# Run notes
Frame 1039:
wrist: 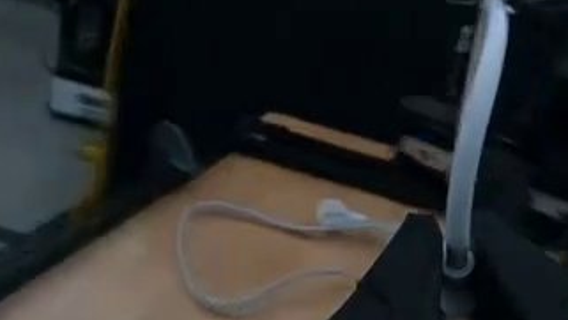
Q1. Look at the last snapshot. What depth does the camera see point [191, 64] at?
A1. Approximately 144.0 cm.

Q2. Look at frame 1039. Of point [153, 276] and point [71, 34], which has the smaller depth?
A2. Point [153, 276].

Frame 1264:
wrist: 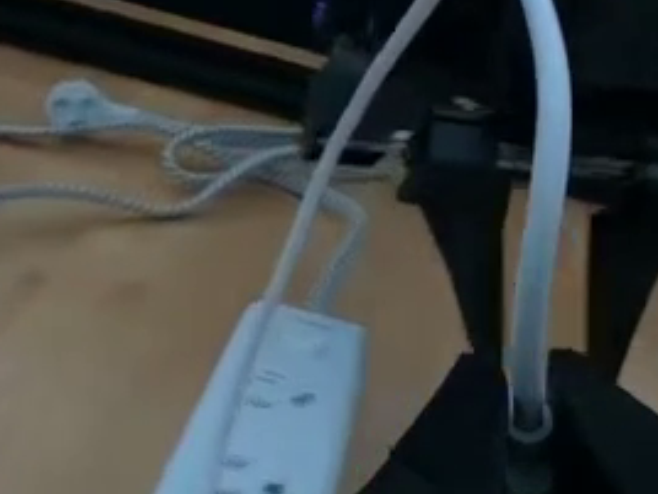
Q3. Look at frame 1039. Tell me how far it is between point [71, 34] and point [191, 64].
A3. Approximately 165.1 cm.

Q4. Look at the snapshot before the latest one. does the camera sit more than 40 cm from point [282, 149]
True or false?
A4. True.

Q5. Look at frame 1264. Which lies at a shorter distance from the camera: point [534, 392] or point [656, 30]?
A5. Point [534, 392].

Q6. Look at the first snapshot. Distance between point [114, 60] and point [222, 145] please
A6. Approximately 89.1 cm.

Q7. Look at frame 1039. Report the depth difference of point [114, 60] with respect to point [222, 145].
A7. Approximately 78.8 cm.

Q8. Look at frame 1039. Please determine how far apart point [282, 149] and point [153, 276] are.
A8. Approximately 29.0 cm.

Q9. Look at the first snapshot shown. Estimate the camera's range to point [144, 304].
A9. Approximately 46.6 cm.

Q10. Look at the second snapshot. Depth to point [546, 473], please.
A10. Approximately 9.0 cm.

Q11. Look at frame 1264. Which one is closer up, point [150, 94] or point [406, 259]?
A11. Point [406, 259].

